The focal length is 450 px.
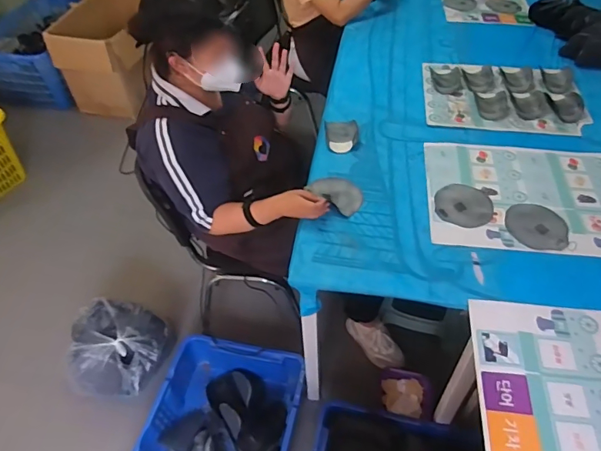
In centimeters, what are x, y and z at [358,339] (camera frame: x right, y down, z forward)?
(22.8, 42.7, 173.9)

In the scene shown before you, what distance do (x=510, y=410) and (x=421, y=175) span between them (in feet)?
2.157

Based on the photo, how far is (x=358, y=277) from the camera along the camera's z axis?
1.056 m

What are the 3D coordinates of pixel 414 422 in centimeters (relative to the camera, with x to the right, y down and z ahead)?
(35.4, 60.2, 141.0)

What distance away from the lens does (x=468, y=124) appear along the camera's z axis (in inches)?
56.32

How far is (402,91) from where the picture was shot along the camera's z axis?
5.260 feet

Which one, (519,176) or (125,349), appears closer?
(519,176)

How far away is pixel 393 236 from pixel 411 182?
0.222 m

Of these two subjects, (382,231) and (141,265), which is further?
(141,265)

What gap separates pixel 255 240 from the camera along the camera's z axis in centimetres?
137.9

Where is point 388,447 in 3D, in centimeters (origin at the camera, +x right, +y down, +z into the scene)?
(26.8, 66.2, 138.9)

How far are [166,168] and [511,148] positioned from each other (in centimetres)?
101.6

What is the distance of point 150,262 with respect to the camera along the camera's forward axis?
2073 mm

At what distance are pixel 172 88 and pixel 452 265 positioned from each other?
0.848 metres

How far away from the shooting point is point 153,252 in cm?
208.3

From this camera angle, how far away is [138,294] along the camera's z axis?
6.754 feet

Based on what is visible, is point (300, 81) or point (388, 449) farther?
point (300, 81)

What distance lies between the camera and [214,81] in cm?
118.4

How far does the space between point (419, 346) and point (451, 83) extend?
0.992 meters

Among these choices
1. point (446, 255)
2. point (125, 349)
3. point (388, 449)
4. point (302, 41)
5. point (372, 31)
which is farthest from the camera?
point (302, 41)

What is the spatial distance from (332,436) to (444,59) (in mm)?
1463

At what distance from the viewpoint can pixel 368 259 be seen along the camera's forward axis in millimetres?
1085

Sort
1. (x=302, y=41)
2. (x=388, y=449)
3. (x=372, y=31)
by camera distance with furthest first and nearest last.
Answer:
(x=302, y=41) → (x=372, y=31) → (x=388, y=449)
